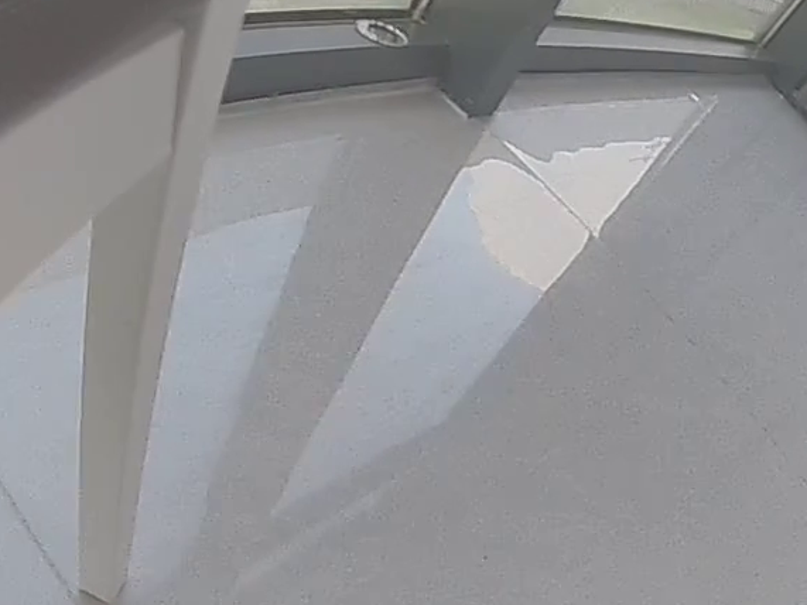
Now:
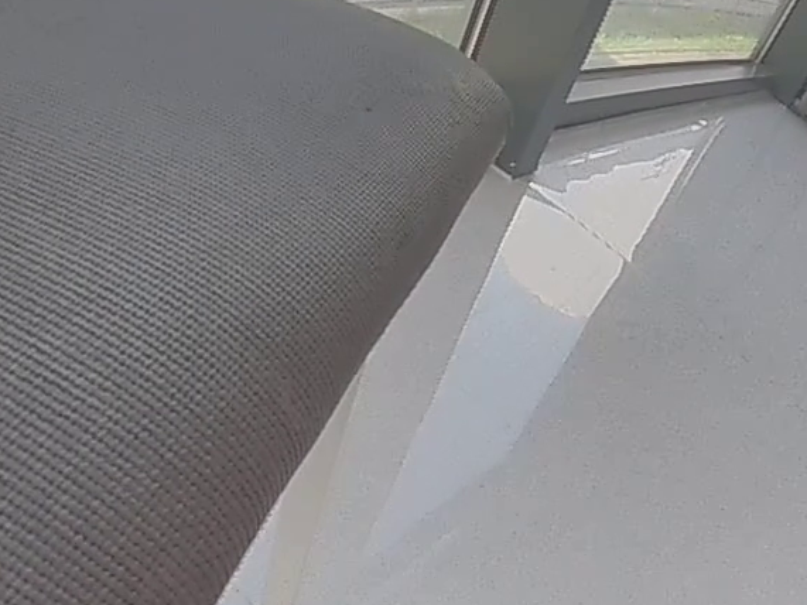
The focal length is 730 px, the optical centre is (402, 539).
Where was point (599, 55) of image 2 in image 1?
[583, 8]
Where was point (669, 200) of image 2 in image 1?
[647, 176]
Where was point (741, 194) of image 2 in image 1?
[722, 180]
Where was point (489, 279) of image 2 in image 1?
[421, 222]
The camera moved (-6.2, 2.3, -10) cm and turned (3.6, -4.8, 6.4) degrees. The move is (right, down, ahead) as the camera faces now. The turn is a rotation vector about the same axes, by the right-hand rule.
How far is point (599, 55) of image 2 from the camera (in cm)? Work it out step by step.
Same point in image 1: (583, 8)
Lens distortion: too large to triangulate
Depth by eye: about 127.7 cm
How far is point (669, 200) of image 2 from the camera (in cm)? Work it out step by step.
Same point in image 1: (647, 176)
Lens distortion: too large to triangulate
Depth by eye: about 120.6 cm
